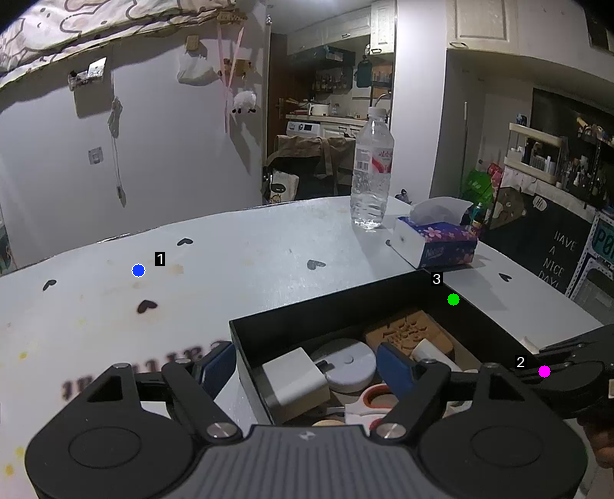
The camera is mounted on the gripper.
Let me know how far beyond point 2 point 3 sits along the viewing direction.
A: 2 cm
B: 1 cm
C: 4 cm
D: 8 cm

D: 8 cm

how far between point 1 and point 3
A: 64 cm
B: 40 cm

B: 40 cm

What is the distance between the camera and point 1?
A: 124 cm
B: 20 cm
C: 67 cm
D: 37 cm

D: 37 cm

